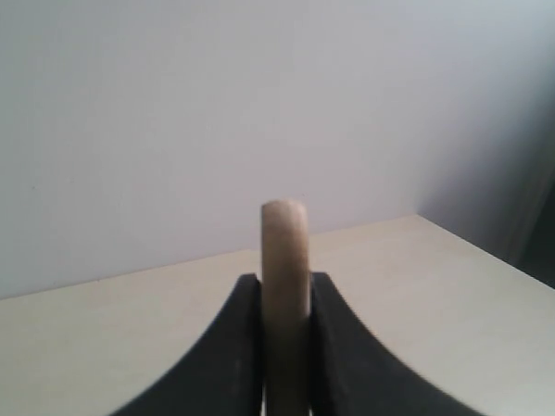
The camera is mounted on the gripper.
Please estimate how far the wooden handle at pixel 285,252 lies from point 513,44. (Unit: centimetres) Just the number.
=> 93.9
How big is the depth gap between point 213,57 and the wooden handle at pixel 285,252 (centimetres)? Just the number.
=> 40.2
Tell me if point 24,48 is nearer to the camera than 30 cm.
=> No
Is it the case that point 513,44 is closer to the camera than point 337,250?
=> No
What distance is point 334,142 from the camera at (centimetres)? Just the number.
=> 67.9
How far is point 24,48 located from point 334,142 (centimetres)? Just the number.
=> 42.1
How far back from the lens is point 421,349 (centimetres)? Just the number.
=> 53.9
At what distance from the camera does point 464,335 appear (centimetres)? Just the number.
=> 57.9
